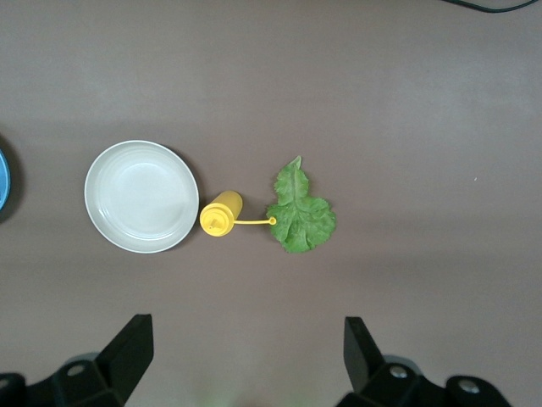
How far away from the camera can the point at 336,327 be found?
0.640m

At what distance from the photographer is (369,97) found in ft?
1.823

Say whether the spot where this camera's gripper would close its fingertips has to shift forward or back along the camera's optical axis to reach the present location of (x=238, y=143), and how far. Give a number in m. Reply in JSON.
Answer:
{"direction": "forward", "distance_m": 0.407}

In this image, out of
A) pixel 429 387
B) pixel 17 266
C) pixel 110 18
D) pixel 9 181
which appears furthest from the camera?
pixel 17 266

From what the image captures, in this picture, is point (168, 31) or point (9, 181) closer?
point (168, 31)

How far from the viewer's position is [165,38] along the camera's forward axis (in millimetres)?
537

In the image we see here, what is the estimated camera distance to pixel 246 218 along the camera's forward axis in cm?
59.7

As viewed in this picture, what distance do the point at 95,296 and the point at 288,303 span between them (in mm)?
372

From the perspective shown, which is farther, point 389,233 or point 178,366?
point 178,366

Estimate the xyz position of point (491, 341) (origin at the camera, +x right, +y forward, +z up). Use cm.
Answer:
(43.4, 64.5, -27.1)

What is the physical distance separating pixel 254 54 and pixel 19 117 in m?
0.421

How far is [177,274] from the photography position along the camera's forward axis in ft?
2.026

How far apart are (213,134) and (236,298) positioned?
308 mm

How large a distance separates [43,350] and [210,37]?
67.8 cm

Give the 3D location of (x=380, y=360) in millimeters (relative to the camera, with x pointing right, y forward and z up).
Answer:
(38, 115, -55)

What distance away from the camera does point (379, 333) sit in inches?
25.27

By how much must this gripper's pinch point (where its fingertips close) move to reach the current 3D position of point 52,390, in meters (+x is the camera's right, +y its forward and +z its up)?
(-0.055, -0.066, 0.004)

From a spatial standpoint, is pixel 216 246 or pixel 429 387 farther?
pixel 216 246

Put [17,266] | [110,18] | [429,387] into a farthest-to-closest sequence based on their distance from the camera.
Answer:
[17,266] > [110,18] > [429,387]

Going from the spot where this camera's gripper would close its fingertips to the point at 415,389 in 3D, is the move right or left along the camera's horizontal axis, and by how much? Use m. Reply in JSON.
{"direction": "right", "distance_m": 0.053}

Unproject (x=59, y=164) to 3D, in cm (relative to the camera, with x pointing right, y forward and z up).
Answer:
(-37.9, 57.8, 7.1)

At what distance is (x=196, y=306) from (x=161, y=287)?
0.246 ft

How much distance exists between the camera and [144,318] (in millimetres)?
142

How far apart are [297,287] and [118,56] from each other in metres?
0.512

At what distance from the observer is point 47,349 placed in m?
0.648

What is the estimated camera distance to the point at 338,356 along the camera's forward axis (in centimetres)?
65.2

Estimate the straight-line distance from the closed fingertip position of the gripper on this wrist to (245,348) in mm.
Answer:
535
